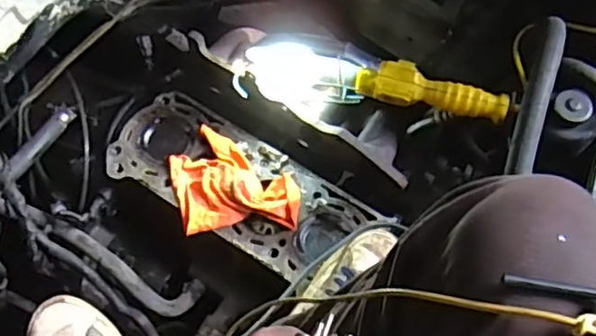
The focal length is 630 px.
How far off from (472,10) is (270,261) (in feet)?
1.432

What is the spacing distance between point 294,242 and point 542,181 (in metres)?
0.483

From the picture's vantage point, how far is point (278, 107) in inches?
32.13

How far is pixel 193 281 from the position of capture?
2.792ft

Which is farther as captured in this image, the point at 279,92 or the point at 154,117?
the point at 154,117

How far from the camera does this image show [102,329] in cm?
72.1

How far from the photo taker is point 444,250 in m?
0.350

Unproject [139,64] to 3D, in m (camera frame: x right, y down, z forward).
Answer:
(-0.232, -0.152, 0.963)

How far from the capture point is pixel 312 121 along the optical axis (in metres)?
0.794

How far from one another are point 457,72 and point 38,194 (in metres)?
0.651

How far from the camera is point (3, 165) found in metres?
0.762

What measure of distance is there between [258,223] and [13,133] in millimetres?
361

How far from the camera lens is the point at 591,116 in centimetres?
66.6

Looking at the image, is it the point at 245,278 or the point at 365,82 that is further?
the point at 245,278

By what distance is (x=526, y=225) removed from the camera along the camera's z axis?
31.6 cm

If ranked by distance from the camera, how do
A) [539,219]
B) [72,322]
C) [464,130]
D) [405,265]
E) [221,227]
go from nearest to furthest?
[539,219] → [405,265] → [72,322] → [221,227] → [464,130]

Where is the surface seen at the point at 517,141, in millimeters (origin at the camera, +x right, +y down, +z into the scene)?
(198, -24, 559)

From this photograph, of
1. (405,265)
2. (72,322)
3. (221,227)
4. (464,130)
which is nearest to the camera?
(405,265)

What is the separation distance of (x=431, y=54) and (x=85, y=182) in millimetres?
525

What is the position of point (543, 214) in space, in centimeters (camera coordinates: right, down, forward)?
(12.7, 2.4, 31.8)

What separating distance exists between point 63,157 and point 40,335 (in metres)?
0.293

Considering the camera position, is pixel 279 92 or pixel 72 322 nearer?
pixel 72 322

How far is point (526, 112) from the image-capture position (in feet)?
1.835
